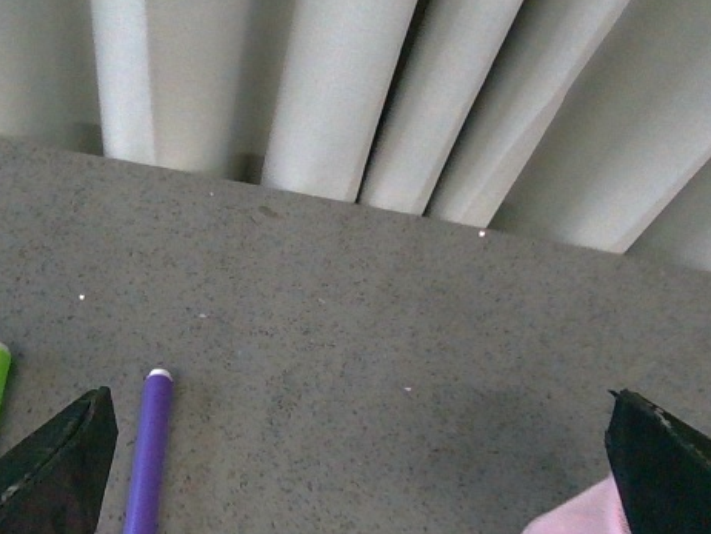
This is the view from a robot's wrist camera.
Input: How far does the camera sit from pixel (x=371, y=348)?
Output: The camera is 406 millimeters from pixel (x=371, y=348).
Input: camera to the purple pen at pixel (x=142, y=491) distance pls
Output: The purple pen at pixel (x=142, y=491) sits about 299 millimeters away.
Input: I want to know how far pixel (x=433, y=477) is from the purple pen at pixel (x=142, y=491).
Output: About 163 millimeters.
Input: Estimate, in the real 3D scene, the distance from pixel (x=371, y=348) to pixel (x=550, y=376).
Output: Around 127 millimeters, point to point.
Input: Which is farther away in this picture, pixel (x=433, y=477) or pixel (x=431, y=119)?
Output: Pixel (x=431, y=119) is farther.
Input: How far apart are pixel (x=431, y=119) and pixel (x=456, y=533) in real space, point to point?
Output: That's roughly 265 millimeters.
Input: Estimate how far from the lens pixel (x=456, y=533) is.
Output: Its depth is about 338 millimeters.
